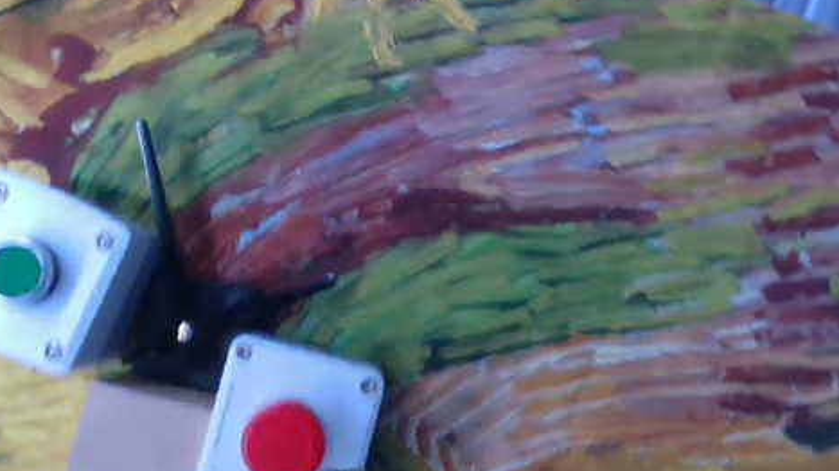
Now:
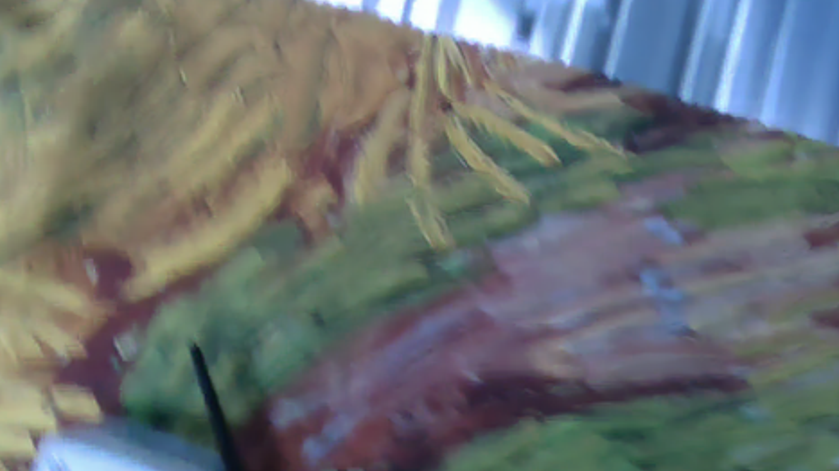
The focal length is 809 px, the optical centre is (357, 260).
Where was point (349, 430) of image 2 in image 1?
[283, 227]
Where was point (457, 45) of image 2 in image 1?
out of view
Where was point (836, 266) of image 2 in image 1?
[754, 118]
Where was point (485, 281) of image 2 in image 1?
[426, 102]
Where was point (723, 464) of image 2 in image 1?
[624, 290]
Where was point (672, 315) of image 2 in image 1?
[595, 149]
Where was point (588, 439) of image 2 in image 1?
[502, 254]
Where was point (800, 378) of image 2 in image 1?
[707, 218]
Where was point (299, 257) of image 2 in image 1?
[253, 64]
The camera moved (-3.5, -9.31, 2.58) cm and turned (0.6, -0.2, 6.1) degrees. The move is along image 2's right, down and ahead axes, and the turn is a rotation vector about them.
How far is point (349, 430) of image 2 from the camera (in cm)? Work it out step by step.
Match in image 1: (283, 227)
Lens distortion: small
Without the rotation = (283, 227) rotated by (-0.6, 0.2, -6.1) degrees = (283, 243)
Parallax in y = 243 - 430 = -187 px
Pixels from centre = 243 - 260 = -17 px
Depth = (focal length · move down - pixels from centre · move ahead) / parallax = (809 · (-9.31) - (-17) · 2.58) / (-187) = (-7531.79 - (-43.86)) / (-187) = -7487.93 / (-187) = 40.0 cm
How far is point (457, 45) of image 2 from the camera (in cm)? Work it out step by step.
Match in image 1: out of view, so can't triangulate
Depth ≈ 41.0 cm
